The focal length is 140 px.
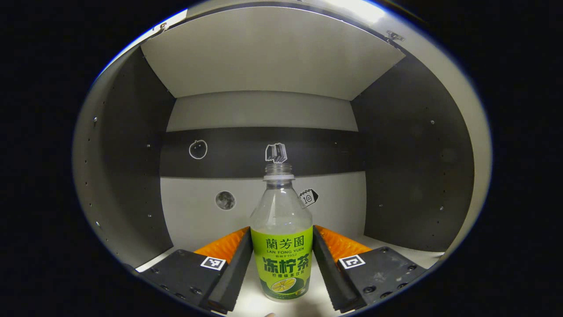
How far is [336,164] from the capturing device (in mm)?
306

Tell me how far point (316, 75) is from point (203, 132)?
286 millimetres

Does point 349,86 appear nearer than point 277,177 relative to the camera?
No

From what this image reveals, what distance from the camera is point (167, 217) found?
22.0 cm

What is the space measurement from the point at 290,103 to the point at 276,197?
0.276 meters

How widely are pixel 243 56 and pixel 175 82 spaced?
0.584 feet

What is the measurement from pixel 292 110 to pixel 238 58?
0.183 m

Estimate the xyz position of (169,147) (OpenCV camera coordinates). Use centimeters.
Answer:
(-25.5, -3.4, 24.7)

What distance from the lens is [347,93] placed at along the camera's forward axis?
314mm

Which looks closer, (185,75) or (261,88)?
(185,75)

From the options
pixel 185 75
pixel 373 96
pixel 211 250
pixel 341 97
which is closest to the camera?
pixel 211 250

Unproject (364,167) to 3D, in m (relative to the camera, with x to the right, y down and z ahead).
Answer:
(0.217, 0.020, 0.319)

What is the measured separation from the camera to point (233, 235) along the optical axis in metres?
0.116

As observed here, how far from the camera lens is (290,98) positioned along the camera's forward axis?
0.317 metres

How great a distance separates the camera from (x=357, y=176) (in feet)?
1.025

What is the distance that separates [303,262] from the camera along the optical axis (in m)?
0.100

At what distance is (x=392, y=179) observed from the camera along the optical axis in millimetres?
226

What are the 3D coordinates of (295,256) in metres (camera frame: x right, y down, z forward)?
(0.013, 0.096, 0.098)

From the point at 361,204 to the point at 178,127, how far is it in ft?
1.632

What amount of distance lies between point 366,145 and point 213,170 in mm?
364

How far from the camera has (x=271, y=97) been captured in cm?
30.9

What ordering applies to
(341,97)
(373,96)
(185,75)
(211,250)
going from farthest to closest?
1. (341,97)
2. (373,96)
3. (185,75)
4. (211,250)

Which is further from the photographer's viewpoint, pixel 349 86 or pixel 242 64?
pixel 349 86
